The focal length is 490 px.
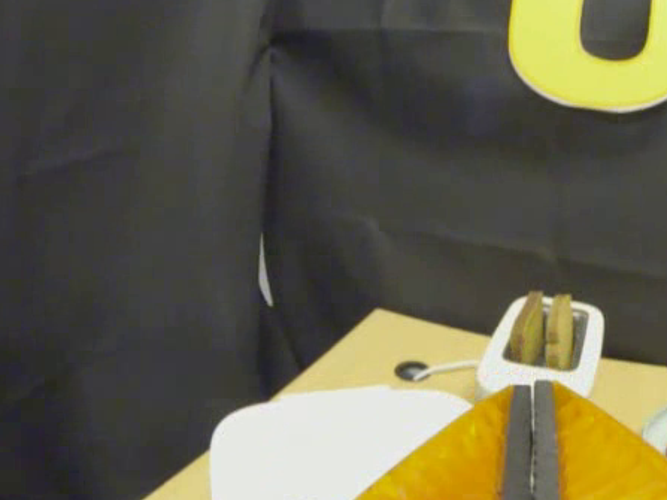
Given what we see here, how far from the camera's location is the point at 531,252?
738mm

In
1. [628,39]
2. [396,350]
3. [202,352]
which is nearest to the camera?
[628,39]

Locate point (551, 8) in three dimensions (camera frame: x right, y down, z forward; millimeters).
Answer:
(308, -422, 584)

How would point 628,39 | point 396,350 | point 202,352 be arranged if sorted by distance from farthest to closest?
1. point 202,352
2. point 396,350
3. point 628,39

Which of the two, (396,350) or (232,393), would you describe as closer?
(396,350)

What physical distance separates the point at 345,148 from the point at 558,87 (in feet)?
1.406

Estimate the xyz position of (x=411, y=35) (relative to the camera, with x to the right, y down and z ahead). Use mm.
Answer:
(113, -422, 750)

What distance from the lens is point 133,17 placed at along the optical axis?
71.5 centimetres

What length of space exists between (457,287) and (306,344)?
526 mm

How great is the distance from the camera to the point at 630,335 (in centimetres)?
68.9

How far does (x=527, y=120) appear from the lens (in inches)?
25.86

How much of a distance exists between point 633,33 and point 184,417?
4.052 feet

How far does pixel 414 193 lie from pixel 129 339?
665mm

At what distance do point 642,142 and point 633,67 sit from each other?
12.9 centimetres

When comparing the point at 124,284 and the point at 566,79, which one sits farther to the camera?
the point at 124,284

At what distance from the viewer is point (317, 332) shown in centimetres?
118.4

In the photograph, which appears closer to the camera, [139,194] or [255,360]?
[139,194]

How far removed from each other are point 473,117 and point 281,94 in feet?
1.435

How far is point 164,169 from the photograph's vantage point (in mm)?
867

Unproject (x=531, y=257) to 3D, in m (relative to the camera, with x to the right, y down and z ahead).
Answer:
(0.325, 0.019, 0.741)

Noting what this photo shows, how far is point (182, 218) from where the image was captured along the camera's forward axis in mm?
922

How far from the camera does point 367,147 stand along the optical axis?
2.858 feet

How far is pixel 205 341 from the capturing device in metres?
1.029
